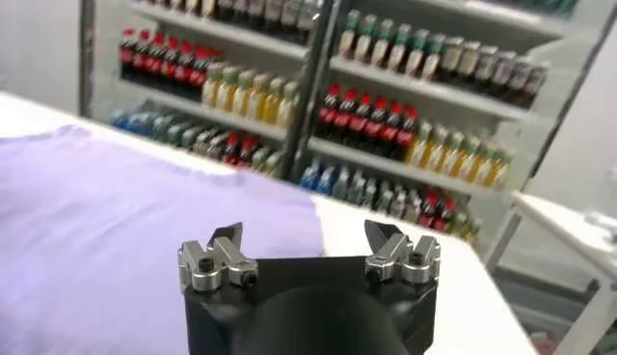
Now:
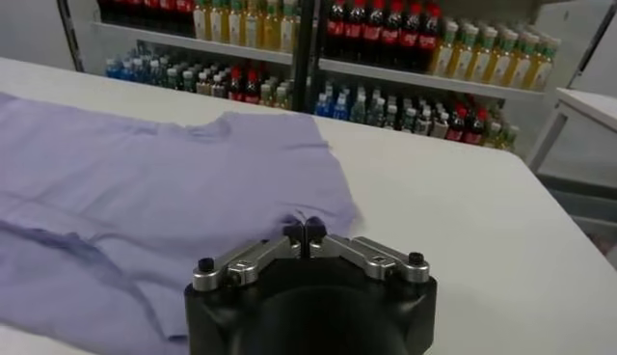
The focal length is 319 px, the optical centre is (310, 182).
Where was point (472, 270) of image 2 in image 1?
hidden
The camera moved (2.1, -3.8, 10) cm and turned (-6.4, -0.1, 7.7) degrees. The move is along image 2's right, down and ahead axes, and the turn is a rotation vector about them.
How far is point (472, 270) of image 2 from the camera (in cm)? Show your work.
In image 1: hidden, so can't triangulate
Depth ~ 30.5 cm
